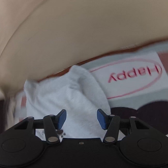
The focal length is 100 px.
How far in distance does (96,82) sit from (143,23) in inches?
8.56

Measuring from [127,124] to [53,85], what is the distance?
0.966 ft

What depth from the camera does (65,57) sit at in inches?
11.45

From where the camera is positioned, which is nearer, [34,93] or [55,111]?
[55,111]

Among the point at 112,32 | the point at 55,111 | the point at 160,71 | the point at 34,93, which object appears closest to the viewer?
the point at 160,71

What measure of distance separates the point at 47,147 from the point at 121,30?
0.890 feet

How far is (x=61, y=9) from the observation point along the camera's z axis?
0.507 ft

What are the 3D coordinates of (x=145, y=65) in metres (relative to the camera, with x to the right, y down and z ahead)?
(0.153, -0.048, 0.194)

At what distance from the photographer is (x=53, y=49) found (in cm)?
25.5

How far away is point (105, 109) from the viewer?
0.204 meters

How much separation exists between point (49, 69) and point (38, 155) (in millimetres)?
327

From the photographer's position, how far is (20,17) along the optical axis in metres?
0.143

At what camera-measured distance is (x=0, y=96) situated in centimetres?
37.6

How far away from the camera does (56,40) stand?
230 millimetres

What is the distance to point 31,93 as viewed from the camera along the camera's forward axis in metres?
0.370

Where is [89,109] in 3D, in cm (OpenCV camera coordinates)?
(1.4, 6.0, 22.0)

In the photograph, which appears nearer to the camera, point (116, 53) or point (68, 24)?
point (68, 24)
